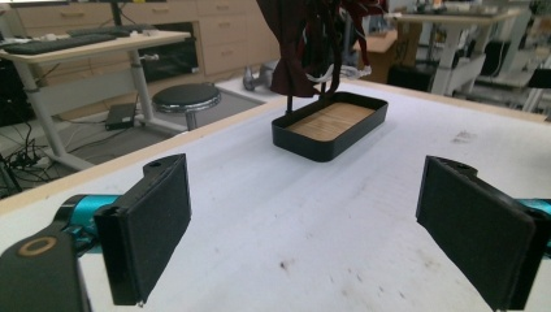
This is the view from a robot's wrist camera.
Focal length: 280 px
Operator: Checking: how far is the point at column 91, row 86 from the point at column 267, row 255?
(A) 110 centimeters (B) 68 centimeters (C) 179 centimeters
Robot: C
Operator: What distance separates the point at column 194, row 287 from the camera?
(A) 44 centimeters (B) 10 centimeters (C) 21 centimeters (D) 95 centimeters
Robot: C
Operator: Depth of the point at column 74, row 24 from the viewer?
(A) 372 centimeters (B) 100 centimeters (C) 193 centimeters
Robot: C
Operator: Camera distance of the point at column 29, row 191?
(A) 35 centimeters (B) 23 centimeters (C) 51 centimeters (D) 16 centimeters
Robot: A
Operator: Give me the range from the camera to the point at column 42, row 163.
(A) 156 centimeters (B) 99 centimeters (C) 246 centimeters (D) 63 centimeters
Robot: A
